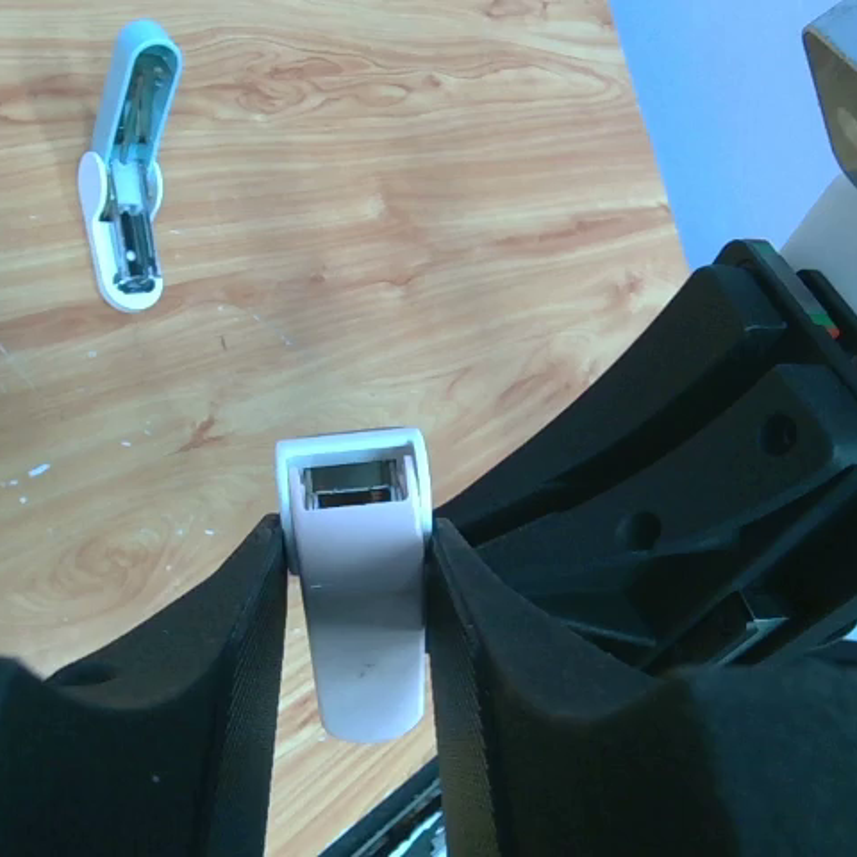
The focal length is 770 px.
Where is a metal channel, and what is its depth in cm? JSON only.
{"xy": [131, 170], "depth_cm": 32.5}
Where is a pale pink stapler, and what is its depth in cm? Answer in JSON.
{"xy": [357, 616], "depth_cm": 14.1}
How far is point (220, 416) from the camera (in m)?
0.36
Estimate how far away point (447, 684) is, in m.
0.10
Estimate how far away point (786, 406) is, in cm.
13.7
